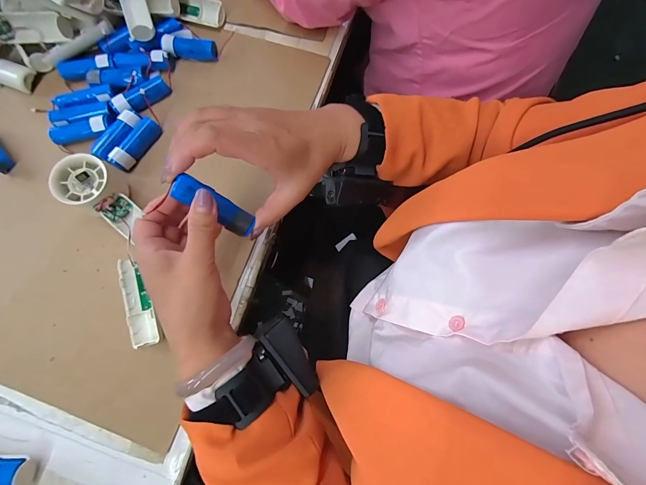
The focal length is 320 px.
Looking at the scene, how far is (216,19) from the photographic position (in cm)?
44.8

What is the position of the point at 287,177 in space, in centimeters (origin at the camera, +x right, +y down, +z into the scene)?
(-3.0, -5.5, 27.0)

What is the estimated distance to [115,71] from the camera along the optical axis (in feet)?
1.37

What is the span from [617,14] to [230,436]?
202.8 cm

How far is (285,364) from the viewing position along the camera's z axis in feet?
0.89

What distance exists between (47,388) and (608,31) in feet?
6.75

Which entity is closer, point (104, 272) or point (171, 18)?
point (104, 272)

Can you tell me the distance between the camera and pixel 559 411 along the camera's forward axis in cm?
14.5

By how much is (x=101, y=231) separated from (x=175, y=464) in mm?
266

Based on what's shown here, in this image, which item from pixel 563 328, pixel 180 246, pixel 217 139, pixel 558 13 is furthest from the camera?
pixel 558 13

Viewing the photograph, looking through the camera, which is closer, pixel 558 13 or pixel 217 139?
pixel 217 139

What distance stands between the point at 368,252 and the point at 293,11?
324 millimetres

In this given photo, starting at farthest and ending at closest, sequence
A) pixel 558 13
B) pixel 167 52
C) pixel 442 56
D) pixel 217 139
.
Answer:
pixel 167 52, pixel 442 56, pixel 558 13, pixel 217 139

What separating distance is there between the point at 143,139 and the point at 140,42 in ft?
0.48

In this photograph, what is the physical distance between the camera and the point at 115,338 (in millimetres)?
339

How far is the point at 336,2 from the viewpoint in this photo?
366mm

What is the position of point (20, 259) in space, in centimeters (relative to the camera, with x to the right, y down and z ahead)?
(-34.9, 2.0, 36.7)

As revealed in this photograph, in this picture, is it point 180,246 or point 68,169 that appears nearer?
point 180,246

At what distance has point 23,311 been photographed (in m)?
0.35

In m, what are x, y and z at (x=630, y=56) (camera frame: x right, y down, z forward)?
(1.248, -0.754, 1.285)

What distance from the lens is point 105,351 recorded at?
1.100 feet

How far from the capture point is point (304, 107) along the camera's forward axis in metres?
0.45

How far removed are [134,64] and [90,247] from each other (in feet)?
0.81
